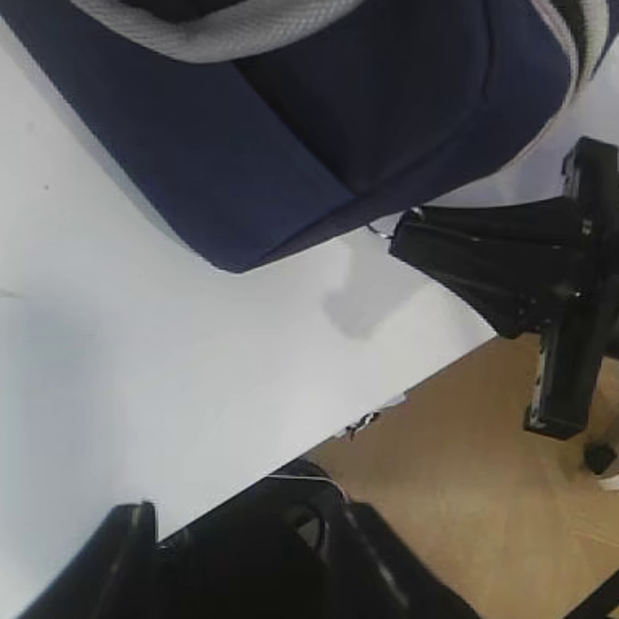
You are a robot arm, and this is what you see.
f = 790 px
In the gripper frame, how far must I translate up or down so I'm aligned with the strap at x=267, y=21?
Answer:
0.082 meters up
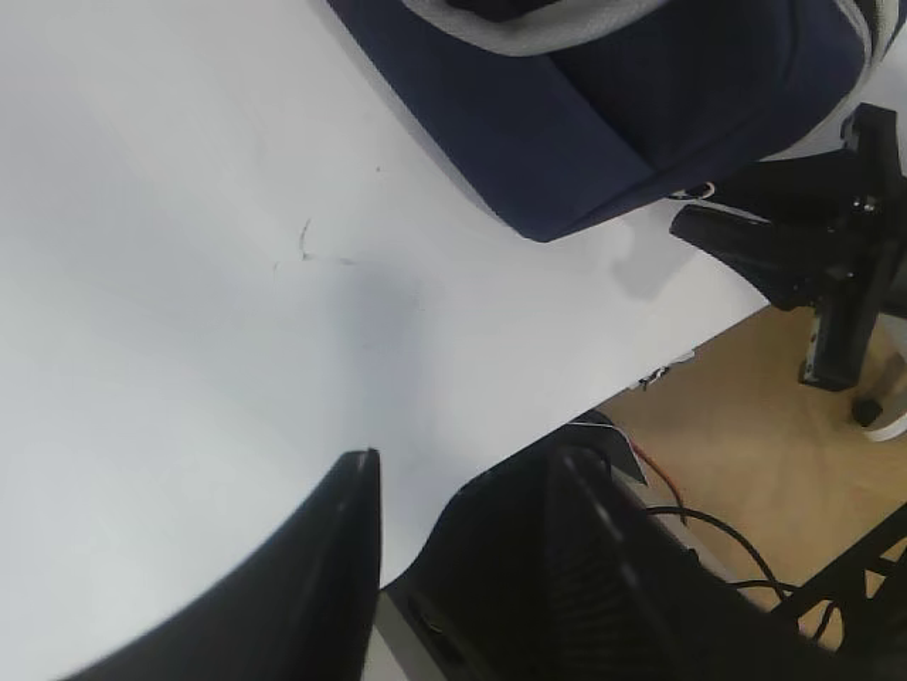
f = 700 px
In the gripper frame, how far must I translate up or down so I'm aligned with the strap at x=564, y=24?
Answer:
0.083 meters up
